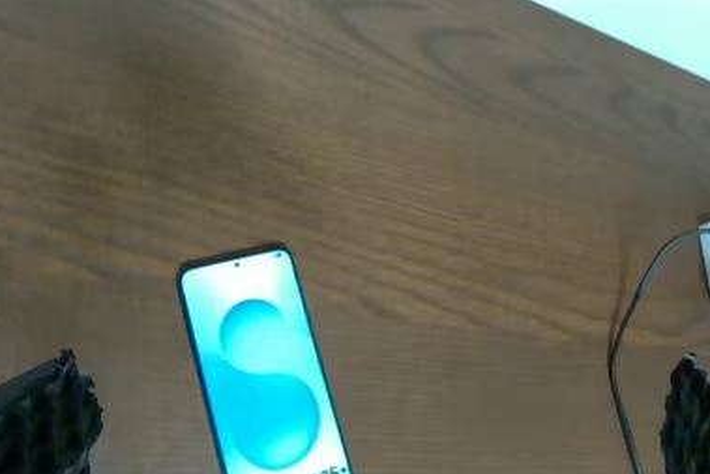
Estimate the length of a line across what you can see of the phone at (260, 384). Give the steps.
Real span ≈ 7.4 cm
Endpoints: (205, 399), (323, 369)
Span in the image = √((323 − 205)² + (399 − 369)²) = 122 px
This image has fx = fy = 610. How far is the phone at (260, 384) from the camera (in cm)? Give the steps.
Depth = focal length × real span / span in the image = 610 × 7.4 / 122 = 37.0 cm
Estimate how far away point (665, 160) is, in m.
0.670
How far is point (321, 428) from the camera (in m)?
0.376
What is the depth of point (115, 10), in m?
0.411
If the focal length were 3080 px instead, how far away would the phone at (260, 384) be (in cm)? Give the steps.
Depth = focal length × real span / span in the image = 3080 × 7.4 / 122 = 186.8 cm
